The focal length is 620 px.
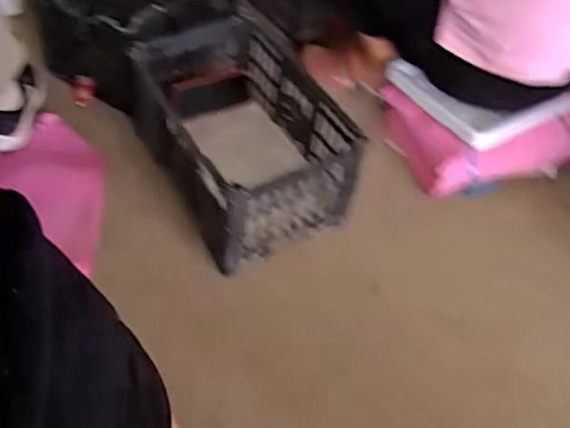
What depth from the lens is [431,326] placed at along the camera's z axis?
3.318ft

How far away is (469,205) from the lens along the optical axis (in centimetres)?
116.9

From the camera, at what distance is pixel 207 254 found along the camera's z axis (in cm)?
105.7

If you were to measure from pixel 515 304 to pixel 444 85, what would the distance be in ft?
1.36

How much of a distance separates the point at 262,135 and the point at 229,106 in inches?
4.17

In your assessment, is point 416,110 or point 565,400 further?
point 416,110

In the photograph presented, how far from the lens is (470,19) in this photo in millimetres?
1032

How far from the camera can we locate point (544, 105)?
1.16 metres

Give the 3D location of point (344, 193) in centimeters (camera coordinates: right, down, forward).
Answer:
(9.7, -3.5, 104.3)

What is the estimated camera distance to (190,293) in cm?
101.8

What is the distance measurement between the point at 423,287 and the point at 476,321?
0.323 ft

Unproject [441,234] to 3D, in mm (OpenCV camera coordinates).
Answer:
(276, 34, 1123)

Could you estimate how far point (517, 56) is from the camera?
102.6 cm

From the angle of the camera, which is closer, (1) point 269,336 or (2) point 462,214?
(1) point 269,336

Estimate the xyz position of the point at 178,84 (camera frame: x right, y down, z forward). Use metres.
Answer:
(-0.206, -0.249, 1.169)

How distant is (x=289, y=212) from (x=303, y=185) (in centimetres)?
8.9

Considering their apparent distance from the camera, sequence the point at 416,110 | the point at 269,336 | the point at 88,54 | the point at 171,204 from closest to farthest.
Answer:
the point at 269,336
the point at 171,204
the point at 416,110
the point at 88,54

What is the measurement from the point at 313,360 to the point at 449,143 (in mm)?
481

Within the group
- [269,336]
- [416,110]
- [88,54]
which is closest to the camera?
[269,336]

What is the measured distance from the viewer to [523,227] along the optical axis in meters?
1.16

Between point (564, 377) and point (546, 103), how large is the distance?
48.4cm

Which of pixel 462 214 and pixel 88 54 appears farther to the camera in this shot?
pixel 88 54

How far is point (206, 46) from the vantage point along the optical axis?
1.15m
